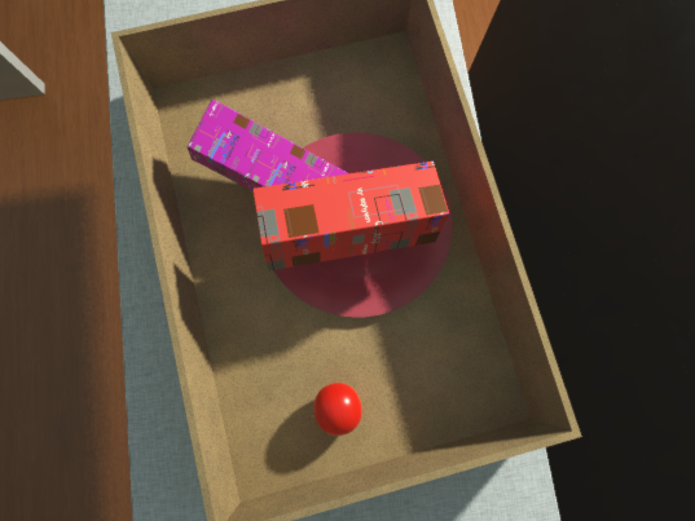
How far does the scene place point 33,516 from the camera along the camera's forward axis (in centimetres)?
141.9

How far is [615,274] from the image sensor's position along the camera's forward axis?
0.905 metres

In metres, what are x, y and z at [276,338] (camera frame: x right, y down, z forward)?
(-0.094, 0.103, 0.659)

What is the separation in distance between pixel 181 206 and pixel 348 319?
0.281 meters

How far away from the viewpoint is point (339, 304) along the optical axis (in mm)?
656

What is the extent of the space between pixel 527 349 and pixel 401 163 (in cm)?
29.9

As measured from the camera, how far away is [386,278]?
26.38 inches

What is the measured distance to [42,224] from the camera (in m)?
1.596

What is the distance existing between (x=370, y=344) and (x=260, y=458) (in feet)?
0.658

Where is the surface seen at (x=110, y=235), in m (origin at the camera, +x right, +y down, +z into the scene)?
(-0.758, -0.078, 1.592)

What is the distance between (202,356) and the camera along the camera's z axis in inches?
24.36

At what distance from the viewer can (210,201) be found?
2.283ft

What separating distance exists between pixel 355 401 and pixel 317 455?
9.9 centimetres

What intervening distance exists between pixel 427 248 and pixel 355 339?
0.514ft

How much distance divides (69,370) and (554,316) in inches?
54.63

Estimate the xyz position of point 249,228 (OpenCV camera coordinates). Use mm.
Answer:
(-136, -45, 689)

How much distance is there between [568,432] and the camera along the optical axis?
528mm

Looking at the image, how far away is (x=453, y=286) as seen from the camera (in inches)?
26.66

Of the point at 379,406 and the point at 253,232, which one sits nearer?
the point at 379,406
